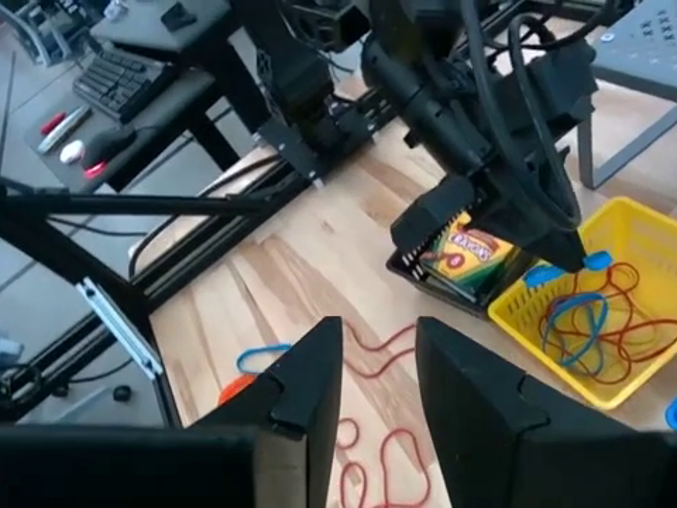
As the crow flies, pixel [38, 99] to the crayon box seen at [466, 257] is 445.1 cm.
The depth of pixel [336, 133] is 65.3 cm.
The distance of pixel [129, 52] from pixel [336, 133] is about 76.9 cm.
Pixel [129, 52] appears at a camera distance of 112.4 cm.
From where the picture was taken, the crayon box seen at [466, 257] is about 43.9 cm away.
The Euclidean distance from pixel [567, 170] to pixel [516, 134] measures 24.3 cm.
